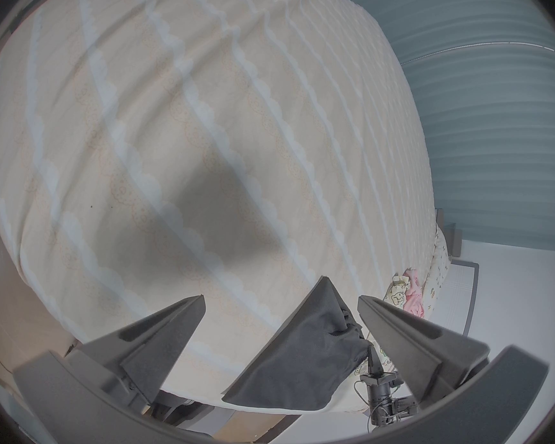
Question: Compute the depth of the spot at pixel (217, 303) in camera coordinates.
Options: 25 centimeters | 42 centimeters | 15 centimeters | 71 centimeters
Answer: 15 centimeters

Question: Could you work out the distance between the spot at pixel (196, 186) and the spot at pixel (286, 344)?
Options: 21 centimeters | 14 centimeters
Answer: 21 centimeters

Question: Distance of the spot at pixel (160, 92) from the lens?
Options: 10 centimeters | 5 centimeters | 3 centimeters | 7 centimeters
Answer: 10 centimeters

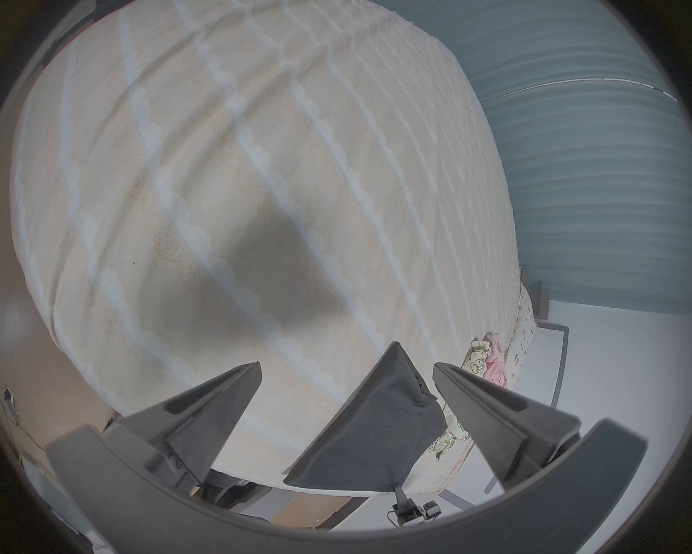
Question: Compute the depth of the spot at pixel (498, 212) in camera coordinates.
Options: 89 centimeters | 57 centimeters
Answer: 57 centimeters

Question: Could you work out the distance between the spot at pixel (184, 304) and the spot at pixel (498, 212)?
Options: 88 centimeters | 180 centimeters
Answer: 88 centimeters

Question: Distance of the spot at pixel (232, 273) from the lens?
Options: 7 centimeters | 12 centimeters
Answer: 12 centimeters

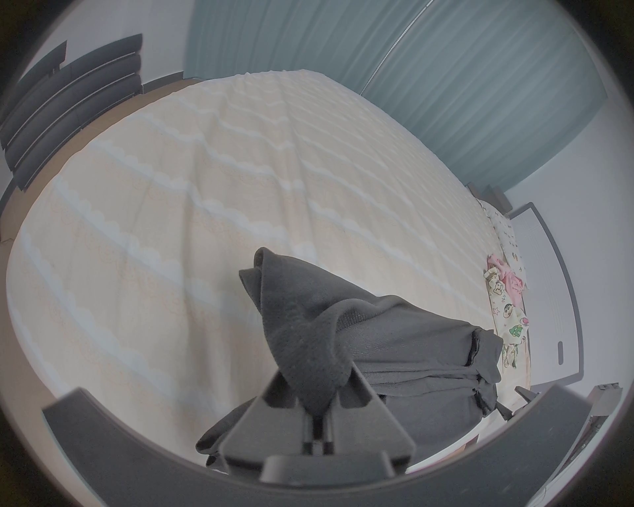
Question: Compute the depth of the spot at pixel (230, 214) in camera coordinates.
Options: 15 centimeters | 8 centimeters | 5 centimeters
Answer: 15 centimeters

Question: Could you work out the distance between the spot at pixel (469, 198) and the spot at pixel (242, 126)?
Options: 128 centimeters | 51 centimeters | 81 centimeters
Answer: 128 centimeters

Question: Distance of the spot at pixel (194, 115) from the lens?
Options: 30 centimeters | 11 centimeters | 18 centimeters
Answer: 18 centimeters

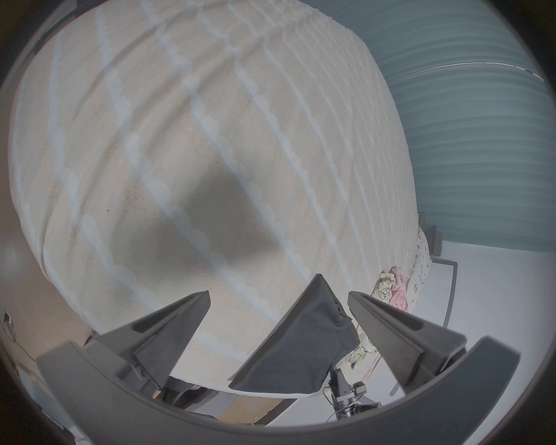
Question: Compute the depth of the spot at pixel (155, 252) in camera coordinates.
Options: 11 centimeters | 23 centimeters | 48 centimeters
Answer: 11 centimeters

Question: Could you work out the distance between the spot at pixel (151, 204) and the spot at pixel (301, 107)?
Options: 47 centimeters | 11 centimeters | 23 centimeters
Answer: 23 centimeters

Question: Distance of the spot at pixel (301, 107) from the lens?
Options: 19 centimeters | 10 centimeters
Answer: 19 centimeters

